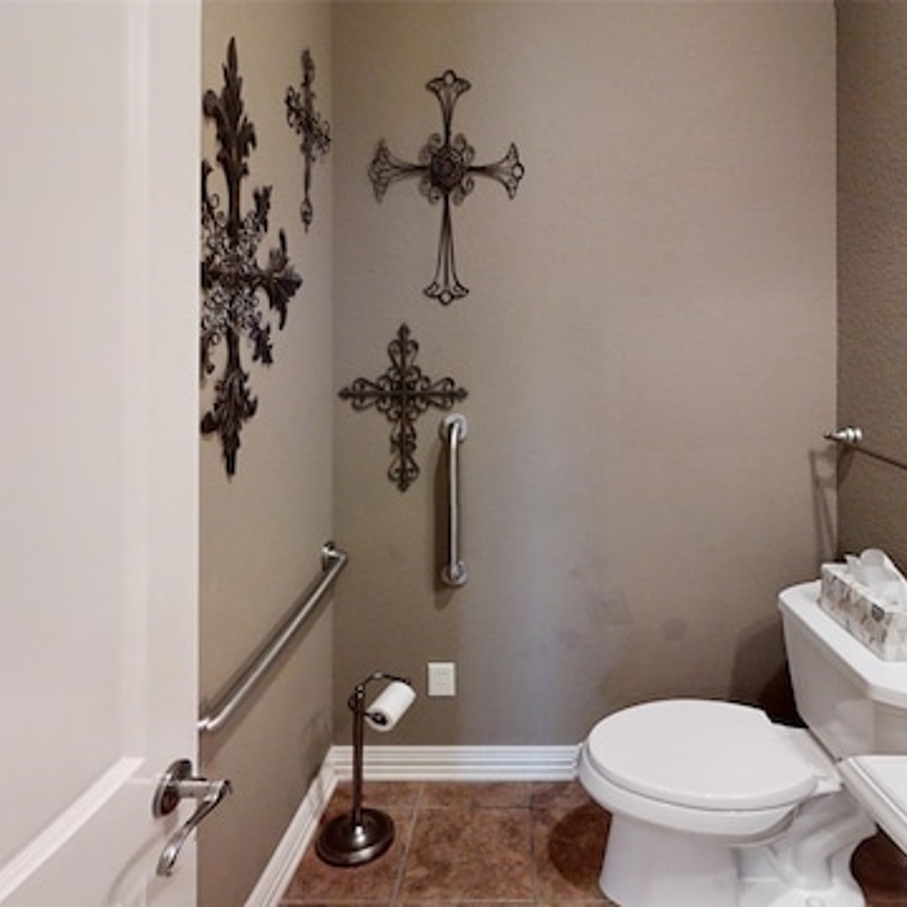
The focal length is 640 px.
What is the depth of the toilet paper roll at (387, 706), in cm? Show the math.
Edges: (408, 683), (371, 728)
Actual size ≈ 15.3 cm
Size in pixels = √((408 - 371)² + (728 - 683)²) = 58 px
Distance = focal length × actual size / size in pixels = 640 × 15.3 / 58 = 168.8 cm
